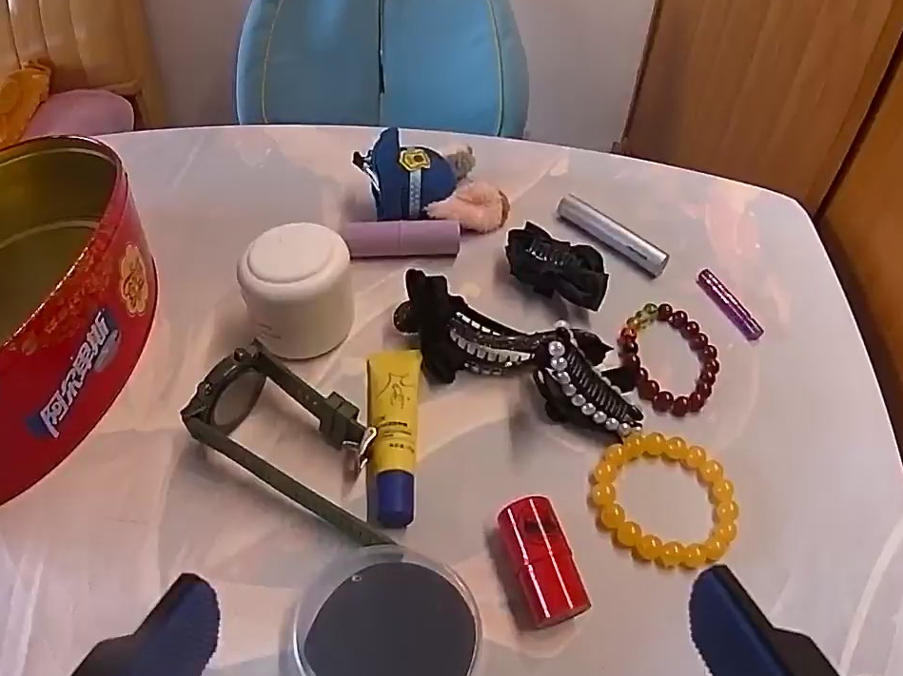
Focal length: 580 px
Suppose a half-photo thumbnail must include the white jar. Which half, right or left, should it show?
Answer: left
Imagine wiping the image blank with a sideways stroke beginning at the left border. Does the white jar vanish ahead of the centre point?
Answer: yes
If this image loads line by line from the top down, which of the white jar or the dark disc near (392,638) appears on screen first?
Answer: the white jar
